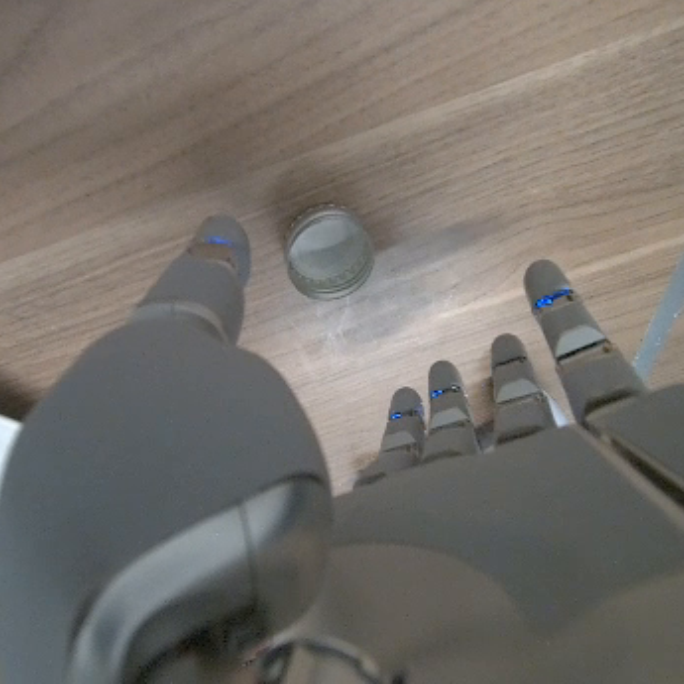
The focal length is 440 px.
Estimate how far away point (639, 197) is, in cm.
22.7
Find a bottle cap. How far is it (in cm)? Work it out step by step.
Pixel: (332, 252)
Opposite edges: (329, 207), (329, 298)
Size in the image = 298 - 207 = 91 px
True size: about 4.0 cm
Distance = focal length * true size / size in the image = 440 * 4.0 / 91 = 19.3 cm
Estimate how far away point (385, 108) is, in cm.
17.1
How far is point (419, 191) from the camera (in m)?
0.199
